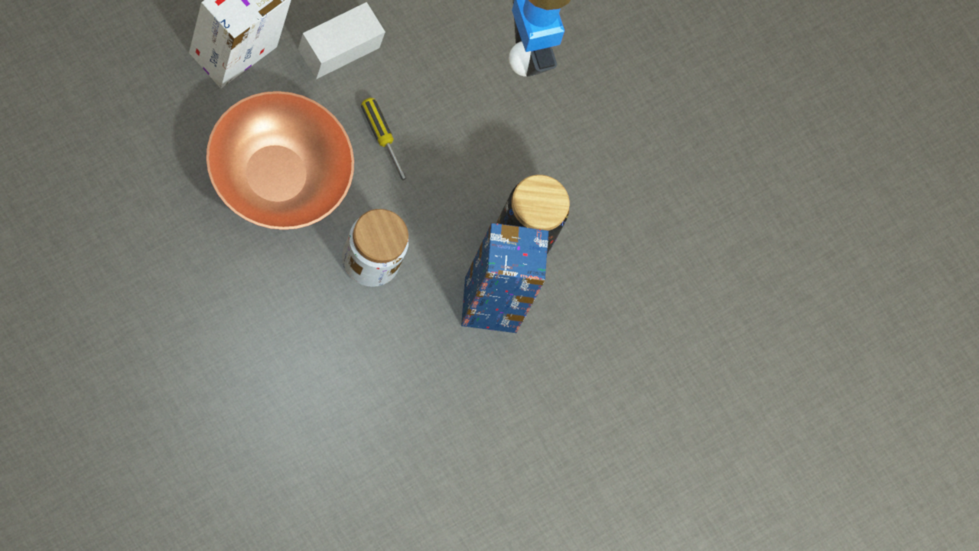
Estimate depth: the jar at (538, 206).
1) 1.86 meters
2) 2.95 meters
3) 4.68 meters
3
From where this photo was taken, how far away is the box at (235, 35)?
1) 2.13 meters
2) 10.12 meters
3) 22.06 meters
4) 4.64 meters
4
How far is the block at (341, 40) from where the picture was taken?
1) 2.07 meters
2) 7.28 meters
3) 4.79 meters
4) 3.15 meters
3
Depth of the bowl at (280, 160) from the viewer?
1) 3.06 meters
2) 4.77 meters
2
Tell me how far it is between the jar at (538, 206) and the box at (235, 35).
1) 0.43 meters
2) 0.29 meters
1
